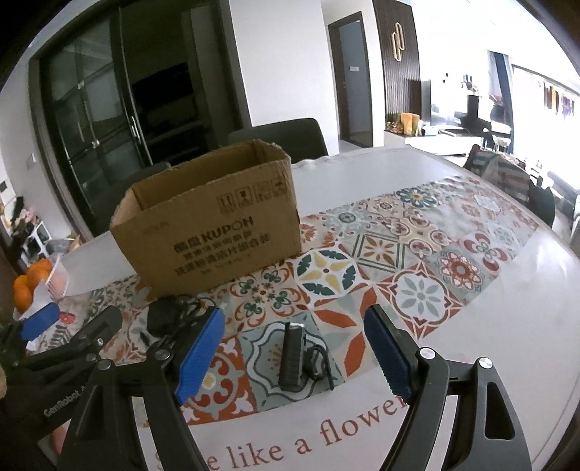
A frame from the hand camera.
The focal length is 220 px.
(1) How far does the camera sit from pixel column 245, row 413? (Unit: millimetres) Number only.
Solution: 175
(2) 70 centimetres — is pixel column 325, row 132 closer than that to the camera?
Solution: no
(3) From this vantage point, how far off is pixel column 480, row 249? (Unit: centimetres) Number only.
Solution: 28.6
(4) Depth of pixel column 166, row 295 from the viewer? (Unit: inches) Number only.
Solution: 10.8
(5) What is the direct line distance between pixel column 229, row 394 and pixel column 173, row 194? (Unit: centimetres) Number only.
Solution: 31.4
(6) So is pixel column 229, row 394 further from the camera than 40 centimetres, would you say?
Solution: no
